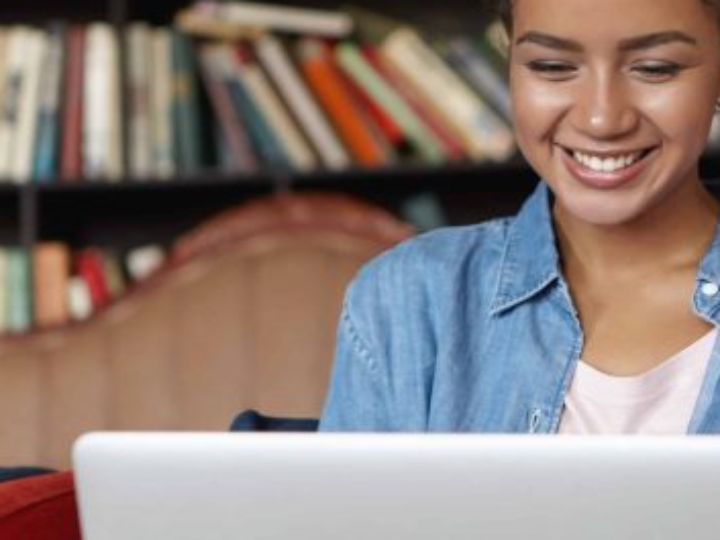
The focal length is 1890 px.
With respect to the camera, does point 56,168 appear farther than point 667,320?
Yes

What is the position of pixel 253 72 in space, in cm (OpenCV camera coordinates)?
(-18, -34, 322)

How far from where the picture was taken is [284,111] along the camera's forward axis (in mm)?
3220

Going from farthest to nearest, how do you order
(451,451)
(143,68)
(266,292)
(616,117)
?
(143,68) > (266,292) > (616,117) > (451,451)

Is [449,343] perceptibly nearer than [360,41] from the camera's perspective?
Yes

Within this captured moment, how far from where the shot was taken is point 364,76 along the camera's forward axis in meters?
3.20

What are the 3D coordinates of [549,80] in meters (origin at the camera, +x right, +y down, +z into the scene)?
(0.14, -0.14, 1.43)

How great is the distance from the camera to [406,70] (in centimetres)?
319

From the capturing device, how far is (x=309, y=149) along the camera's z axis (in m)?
3.22

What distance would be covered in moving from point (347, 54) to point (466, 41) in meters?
0.20

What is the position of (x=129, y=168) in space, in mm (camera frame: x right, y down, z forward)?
(-394, -175, 3238)

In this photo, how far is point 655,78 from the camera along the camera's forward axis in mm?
1406

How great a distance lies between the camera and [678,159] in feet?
4.67

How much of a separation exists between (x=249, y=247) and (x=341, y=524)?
1.76 metres

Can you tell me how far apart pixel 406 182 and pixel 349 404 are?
1.83 m

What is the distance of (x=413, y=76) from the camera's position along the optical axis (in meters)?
3.19

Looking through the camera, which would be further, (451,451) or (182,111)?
(182,111)

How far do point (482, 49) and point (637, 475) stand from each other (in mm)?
2407

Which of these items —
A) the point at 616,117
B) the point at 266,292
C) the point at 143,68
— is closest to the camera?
the point at 616,117

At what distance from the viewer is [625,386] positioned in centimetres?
145

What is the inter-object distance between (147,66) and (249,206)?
0.55m

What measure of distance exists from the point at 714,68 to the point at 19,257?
201 cm

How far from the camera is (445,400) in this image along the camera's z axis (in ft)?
4.91
